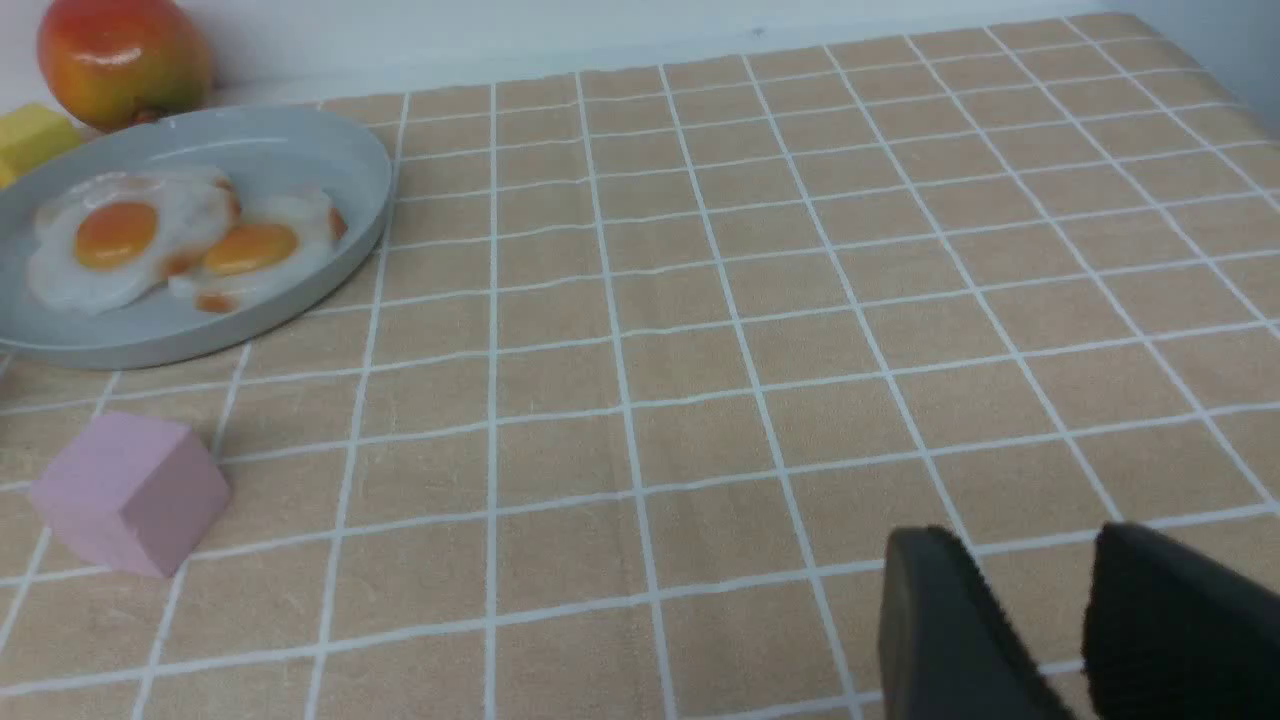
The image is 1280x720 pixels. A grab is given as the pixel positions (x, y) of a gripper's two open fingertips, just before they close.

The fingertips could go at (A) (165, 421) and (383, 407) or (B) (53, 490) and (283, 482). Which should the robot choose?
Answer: B

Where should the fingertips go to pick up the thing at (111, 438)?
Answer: [[77, 592], [213, 446]]

